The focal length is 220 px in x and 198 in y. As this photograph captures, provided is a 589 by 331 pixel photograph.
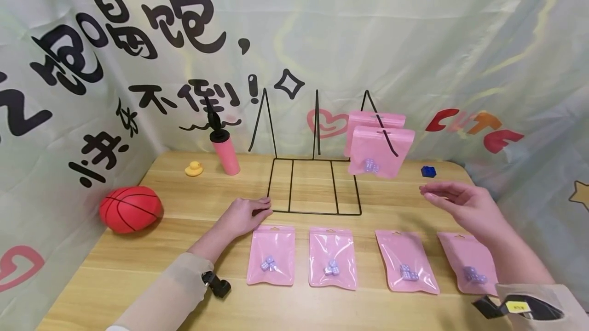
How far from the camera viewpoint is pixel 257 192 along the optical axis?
0.621 m

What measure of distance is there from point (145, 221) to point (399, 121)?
1.975 ft

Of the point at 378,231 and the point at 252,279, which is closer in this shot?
the point at 252,279

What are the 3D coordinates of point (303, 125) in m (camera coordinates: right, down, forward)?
(0.035, -0.123, 0.604)

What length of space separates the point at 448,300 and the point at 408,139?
364 millimetres

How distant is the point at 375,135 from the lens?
40.1cm

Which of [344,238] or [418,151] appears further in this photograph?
[418,151]

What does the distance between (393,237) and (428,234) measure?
0.092m

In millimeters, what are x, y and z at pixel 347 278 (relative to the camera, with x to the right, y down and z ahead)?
(120, 267, 459)

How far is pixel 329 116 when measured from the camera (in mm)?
558

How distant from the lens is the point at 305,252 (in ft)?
1.629

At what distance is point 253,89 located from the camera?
516mm

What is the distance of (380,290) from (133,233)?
59.2cm

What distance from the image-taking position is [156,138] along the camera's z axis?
27.02 inches

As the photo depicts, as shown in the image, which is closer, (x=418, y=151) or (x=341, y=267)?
(x=341, y=267)

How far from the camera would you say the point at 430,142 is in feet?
2.031

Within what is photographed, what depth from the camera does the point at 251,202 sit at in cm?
52.4

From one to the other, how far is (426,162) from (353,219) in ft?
1.110

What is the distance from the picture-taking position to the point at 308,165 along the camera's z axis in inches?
27.24

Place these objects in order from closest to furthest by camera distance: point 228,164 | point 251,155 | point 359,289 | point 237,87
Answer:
1. point 359,289
2. point 237,87
3. point 228,164
4. point 251,155

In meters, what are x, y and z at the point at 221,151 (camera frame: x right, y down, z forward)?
(-0.188, -0.042, 0.589)

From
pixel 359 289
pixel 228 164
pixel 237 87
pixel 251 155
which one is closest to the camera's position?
pixel 359 289

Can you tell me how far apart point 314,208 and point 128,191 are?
449mm
